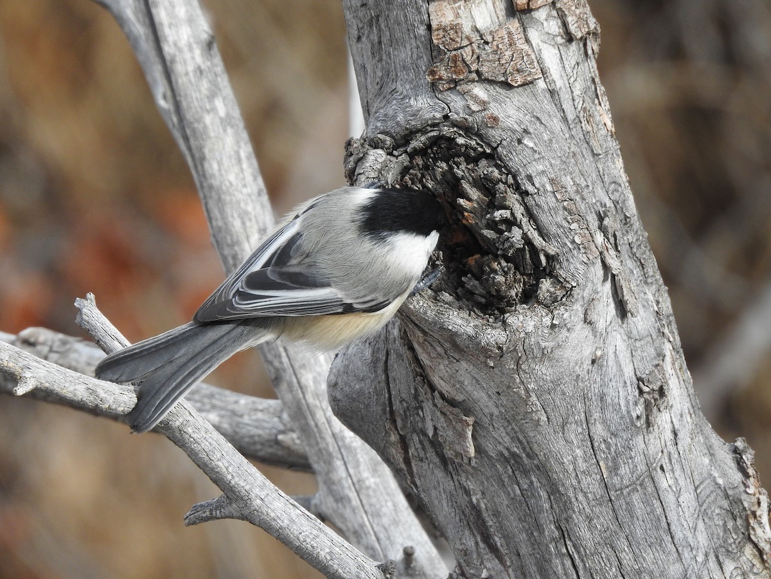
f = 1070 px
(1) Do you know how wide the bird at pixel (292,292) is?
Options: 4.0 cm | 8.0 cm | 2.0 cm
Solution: 4.0 cm
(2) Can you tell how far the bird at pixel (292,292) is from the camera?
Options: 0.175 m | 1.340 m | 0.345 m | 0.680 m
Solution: 0.345 m
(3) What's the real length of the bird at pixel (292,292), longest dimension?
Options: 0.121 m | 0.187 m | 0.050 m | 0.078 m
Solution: 0.121 m
